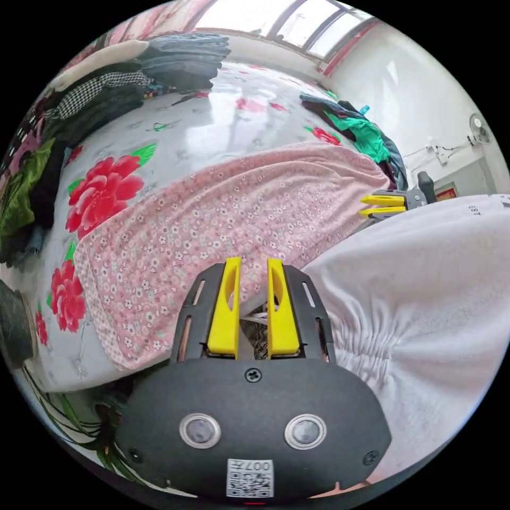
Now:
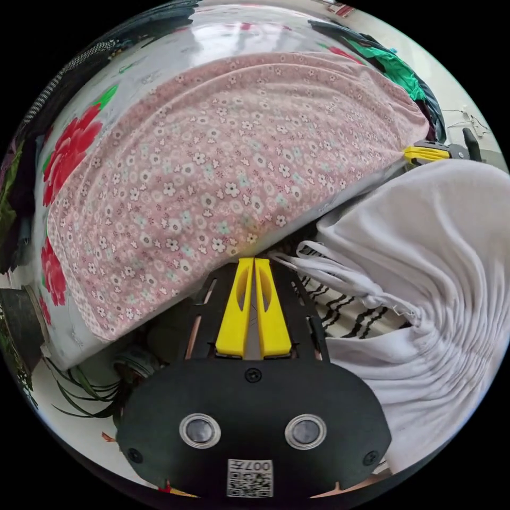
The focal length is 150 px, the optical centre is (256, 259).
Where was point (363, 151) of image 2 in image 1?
[326, 219]
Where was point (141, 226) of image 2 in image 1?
[181, 277]
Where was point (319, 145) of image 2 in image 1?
[294, 224]
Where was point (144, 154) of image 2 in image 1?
[186, 228]
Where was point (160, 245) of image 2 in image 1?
hidden
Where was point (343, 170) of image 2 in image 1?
[312, 236]
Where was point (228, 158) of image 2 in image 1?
[241, 239]
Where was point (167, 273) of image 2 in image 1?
hidden
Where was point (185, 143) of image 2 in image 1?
[213, 226]
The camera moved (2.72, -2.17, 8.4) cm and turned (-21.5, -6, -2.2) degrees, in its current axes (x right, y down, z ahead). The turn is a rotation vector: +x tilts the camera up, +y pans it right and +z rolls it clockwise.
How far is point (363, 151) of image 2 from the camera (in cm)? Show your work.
In image 1: (326, 219)
Lens distortion: too large to triangulate
Depth by eye ≈ 14.4 cm
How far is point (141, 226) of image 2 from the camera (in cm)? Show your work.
In image 1: (181, 277)
Lens distortion: too large to triangulate
Depth by eye ≈ 11.6 cm
